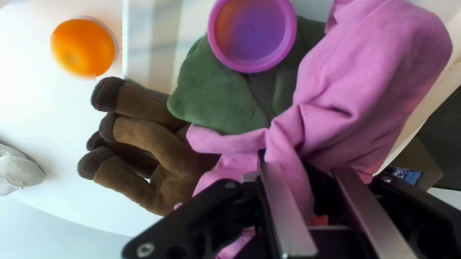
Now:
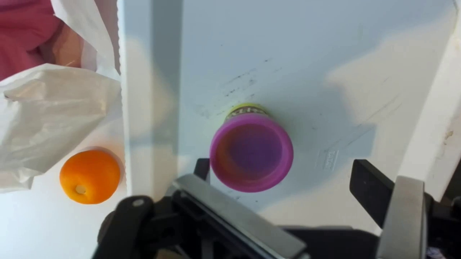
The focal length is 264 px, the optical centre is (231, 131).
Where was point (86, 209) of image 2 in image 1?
[79, 83]
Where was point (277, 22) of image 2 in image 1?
out of view
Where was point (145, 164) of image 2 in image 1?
[143, 34]
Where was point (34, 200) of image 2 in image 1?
[25, 65]
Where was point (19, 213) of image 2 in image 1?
[10, 75]
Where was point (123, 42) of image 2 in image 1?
out of view
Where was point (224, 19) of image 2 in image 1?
out of view
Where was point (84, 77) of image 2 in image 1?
out of view
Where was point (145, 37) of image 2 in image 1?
out of view
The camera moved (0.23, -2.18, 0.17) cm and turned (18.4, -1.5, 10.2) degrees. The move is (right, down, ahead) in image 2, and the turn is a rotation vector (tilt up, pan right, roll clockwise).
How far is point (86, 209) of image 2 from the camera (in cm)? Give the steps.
In image 1: (79, 83)
Lens distortion: small
Corrected for the turn = (79, 83) rotated by (-18.4, 1.5, -10.2) degrees = (88, 195)
Disparity in y = 195 - 209 = -14 px
Pixels from centre = 195 - 131 = 64 px
Depth = (focal length · move down - pixels from centre · move ahead) / disparity = (264 · (-2.18) - 64 · 0.17) / (-14) = (-575.52 - 10.88) / (-14) = -586.4 / (-14) = 41.9 cm
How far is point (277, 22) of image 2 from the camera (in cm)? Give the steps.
In image 1: out of view, so can't triangulate
Depth ≈ 18.1 cm
